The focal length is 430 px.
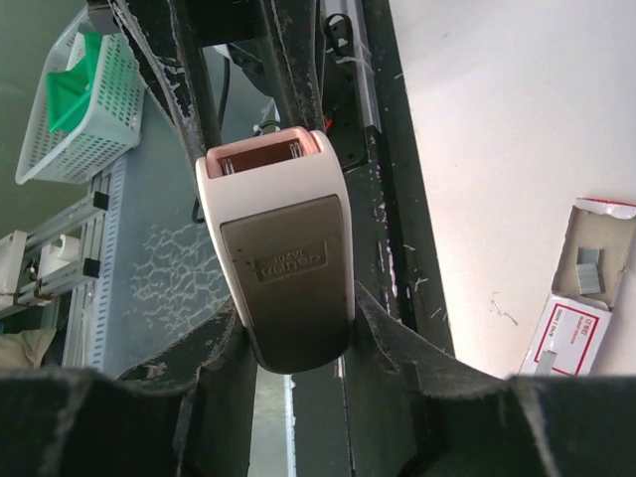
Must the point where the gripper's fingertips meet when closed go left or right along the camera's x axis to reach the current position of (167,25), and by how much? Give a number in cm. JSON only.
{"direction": "left", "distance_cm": 3.8}

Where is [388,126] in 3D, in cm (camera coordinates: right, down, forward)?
(7.2, -11.5, 44.1)

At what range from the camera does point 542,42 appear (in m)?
0.367

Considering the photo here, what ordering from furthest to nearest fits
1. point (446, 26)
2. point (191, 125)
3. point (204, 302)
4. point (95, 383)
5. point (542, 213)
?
1. point (204, 302)
2. point (446, 26)
3. point (542, 213)
4. point (191, 125)
5. point (95, 383)

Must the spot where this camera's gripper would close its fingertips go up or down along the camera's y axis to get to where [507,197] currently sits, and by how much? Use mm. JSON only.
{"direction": "up", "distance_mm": 51}

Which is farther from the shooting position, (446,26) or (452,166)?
(446,26)

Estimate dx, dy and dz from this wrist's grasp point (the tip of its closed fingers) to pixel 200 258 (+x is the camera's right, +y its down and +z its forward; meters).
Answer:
(-0.145, 0.009, 0.391)

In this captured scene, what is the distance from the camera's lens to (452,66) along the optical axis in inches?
16.28

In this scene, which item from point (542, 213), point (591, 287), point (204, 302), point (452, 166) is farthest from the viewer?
point (204, 302)

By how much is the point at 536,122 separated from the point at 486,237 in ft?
0.335

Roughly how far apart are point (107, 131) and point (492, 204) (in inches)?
22.90

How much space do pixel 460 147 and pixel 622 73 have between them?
0.126 meters

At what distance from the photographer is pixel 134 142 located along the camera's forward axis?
0.714 m

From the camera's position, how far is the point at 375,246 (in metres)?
0.404

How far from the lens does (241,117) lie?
57.5cm

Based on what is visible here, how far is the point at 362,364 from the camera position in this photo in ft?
0.360

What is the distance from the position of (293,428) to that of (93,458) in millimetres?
395

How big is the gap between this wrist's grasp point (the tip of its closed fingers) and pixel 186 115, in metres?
0.068

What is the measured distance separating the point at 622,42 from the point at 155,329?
568 millimetres

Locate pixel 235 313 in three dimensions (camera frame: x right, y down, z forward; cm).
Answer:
(-2.1, 1.9, 10.8)

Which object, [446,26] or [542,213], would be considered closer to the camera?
[542,213]

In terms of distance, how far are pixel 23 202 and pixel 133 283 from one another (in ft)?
4.320

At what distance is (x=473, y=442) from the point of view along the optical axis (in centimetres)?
4.9

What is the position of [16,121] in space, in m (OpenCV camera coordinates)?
(-1.022, -0.396, 1.409)

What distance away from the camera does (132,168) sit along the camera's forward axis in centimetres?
70.9

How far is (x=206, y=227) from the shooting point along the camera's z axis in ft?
1.809

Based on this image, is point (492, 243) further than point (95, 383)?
Yes
